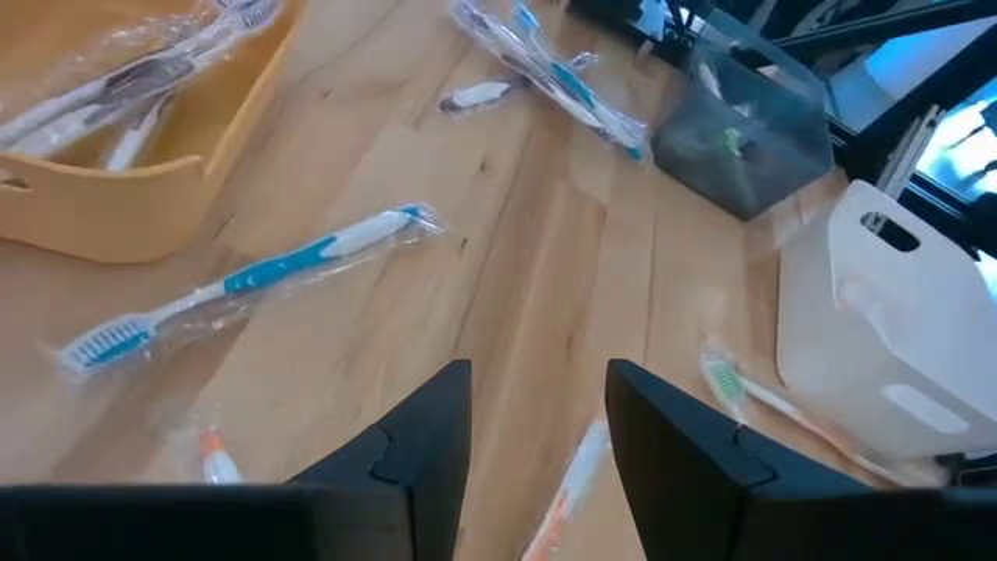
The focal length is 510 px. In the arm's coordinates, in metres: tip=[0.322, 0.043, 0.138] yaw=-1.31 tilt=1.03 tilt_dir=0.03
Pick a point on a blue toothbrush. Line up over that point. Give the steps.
Blue toothbrush: pixel (122, 335)
Spot straight below the gripper: (402, 517)
Offset right in the picture ~ -0.128 m
Offset up in the picture ~ 0.057 m
Picture right, in the arm's axes = (cos(yaw), sin(yaw)) = (cos(-1.31), sin(-1.31)) = (0.258, -0.966)
Picture up, in the arm's axes = (-sin(yaw), cos(yaw)) = (0.966, 0.258)
Move = offset right * picture right + offset up * picture up = -0.128 * (0.258, -0.966) + 0.057 * (0.966, 0.258) = (0.022, 0.138) m
New position = tip + move = (0.322, 0.043) + (0.022, 0.138) = (0.344, 0.181) m
Distance to move = sqrt(0.022**2 + 0.138**2) = 0.140 m
Lined up to begin with (within 0.02 m)? 0.140 >= 0.02, so no
